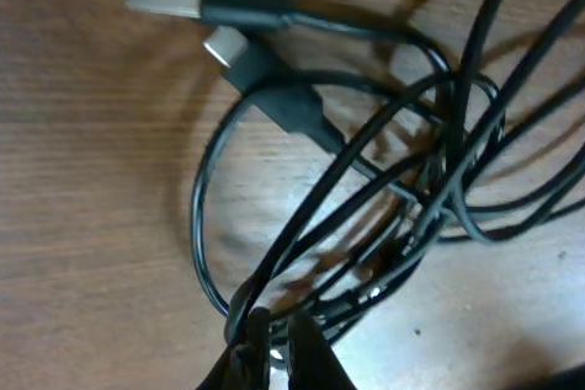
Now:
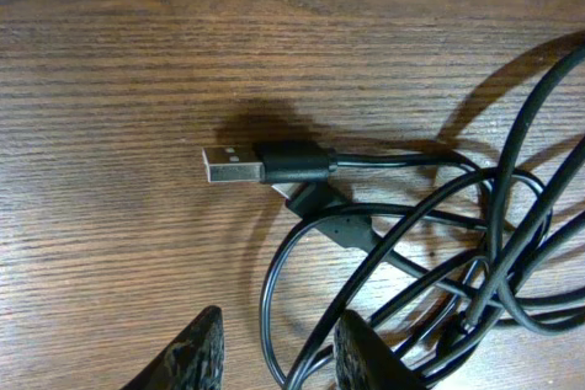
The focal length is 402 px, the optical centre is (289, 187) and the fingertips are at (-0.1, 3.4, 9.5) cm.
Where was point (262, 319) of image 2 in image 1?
[193, 230]
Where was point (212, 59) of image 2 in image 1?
out of view
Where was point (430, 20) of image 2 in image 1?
out of view
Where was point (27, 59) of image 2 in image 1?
out of view
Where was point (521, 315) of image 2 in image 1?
[469, 222]
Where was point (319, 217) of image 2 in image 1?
[262, 88]
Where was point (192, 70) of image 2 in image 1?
out of view
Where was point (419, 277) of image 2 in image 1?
[372, 178]
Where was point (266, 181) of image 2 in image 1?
[203, 20]
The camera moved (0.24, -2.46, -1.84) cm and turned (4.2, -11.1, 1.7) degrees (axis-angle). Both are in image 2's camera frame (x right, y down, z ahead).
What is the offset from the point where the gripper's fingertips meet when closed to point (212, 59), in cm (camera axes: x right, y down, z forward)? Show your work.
Same point in image 1: out of view, so can't triangulate
Depth by eye ≈ 9.2 cm
Right of the camera = (x - centre x) * depth / focal length = (212 - 289) * 9.2 / 402 = -1.8 cm
Down from the camera = (y - centre y) * depth / focal length = (59 - 187) * 9.2 / 402 = -2.9 cm
Offset = (right, down, depth) - fingertips = (-1.8, -2.9, 9.2) - (-0.1, 3.4, 9.5) = (-1.7, -6.3, -0.3) cm
Is that point where the fingertips would close? no
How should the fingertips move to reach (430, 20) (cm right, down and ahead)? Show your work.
Same point in image 1: out of view, so can't triangulate
Depth by eye ≈ 9.8 cm
Right of the camera = (x - centre x) * depth / focal length = (430 - 289) * 9.8 / 402 = 3.4 cm
Down from the camera = (y - centre y) * depth / focal length = (20 - 187) * 9.8 / 402 = -4.1 cm
Offset = (right, down, depth) - fingertips = (3.4, -4.1, 9.8) - (-0.1, 3.4, 9.5) = (3.5, -7.5, 0.3) cm
Is that point where the fingertips would close? no
